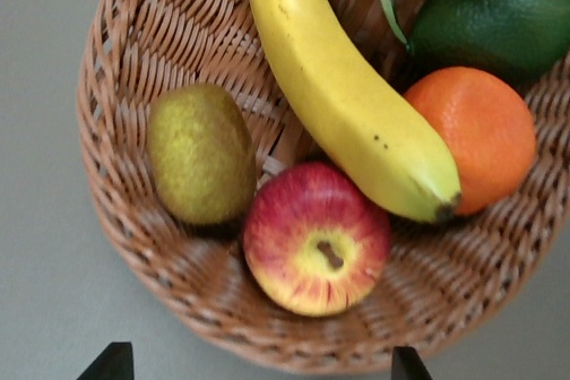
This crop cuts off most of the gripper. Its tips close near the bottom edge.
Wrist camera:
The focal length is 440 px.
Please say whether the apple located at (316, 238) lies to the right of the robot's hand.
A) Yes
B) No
A

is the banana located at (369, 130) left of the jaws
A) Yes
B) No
B

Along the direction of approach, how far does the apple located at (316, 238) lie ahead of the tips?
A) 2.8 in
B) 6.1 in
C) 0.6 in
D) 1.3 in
D

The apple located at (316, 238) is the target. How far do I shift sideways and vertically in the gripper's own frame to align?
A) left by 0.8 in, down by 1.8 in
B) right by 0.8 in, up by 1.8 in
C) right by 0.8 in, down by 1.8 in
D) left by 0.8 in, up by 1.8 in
B

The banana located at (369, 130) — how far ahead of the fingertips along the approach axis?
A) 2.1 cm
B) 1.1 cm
A

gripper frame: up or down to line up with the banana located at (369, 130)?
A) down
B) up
B

